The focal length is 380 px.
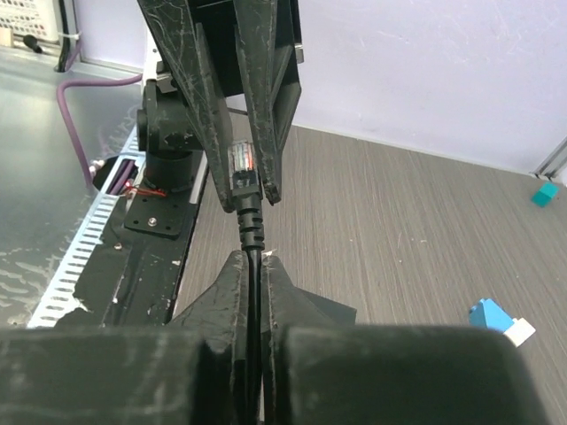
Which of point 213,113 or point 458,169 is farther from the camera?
point 458,169

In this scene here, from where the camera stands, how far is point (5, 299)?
0.364 m

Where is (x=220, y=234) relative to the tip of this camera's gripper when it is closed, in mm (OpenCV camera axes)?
(-72, 8, 347)

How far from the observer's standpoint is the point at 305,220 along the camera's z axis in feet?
1.818

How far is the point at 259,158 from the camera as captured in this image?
14.9cm

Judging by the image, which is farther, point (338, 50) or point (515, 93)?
point (515, 93)

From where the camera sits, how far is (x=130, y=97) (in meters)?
0.662

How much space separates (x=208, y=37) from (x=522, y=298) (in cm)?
56.0

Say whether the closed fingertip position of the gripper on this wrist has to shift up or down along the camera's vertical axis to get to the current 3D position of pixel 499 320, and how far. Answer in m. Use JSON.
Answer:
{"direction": "down", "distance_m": 0.109}

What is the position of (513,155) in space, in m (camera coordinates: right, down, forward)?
(0.500, -0.125, 0.858)

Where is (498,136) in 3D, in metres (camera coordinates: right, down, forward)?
(0.450, -0.159, 0.825)

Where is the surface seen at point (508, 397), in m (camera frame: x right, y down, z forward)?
(0.018, 0.015, 0.032)

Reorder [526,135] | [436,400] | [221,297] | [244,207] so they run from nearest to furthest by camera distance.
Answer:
1. [436,400]
2. [221,297]
3. [244,207]
4. [526,135]

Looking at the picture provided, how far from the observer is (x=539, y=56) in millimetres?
709

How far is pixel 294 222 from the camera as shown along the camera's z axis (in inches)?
21.45

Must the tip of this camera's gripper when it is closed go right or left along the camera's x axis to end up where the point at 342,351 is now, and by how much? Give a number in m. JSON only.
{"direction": "right", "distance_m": 0.016}

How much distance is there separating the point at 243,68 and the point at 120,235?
0.363 m

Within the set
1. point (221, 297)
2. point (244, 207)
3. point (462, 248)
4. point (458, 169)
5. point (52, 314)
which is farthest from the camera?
point (458, 169)

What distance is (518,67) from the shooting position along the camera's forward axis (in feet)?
2.377

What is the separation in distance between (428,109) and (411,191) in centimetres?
22.2

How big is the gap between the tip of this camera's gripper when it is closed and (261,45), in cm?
8.4

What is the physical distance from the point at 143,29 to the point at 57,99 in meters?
0.200

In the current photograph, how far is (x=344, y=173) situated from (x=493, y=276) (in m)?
0.273

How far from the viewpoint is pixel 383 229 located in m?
0.578

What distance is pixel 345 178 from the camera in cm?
64.7

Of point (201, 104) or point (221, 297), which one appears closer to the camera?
point (221, 297)

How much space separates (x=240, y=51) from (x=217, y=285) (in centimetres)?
9.3
